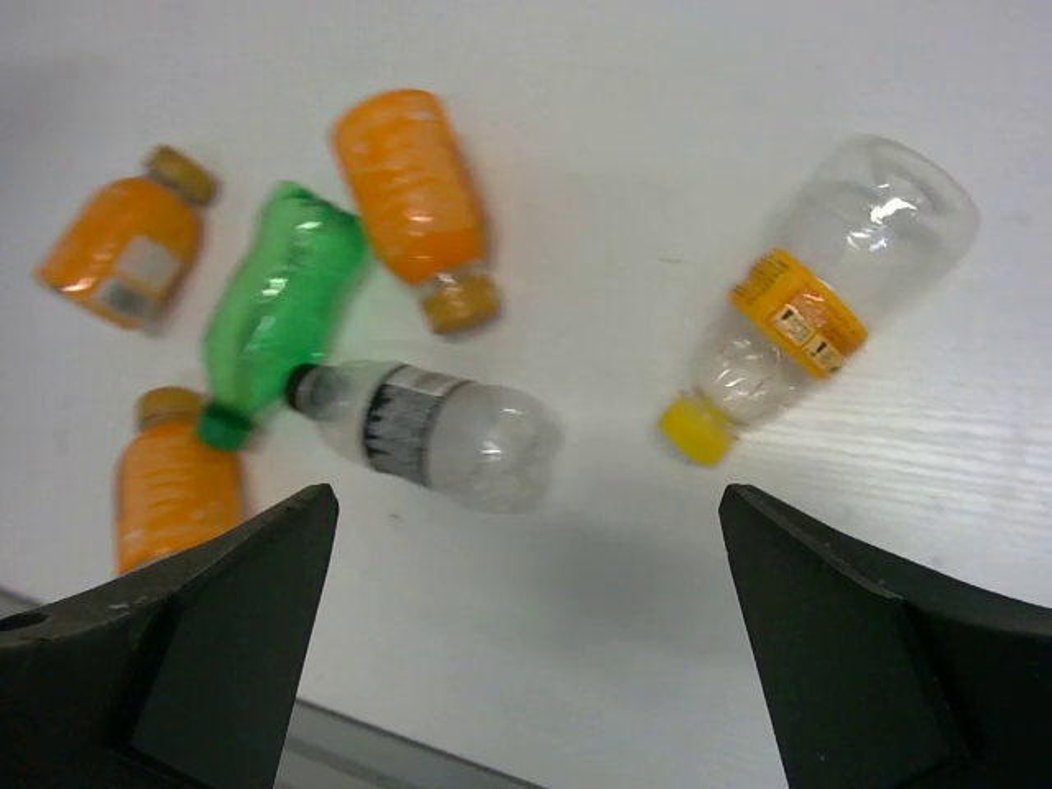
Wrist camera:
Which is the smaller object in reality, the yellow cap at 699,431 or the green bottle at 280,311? yellow cap
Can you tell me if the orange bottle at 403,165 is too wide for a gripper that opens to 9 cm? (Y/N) N.
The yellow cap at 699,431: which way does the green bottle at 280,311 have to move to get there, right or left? right
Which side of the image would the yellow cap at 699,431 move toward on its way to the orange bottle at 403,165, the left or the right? left
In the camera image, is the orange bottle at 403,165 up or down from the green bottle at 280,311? up
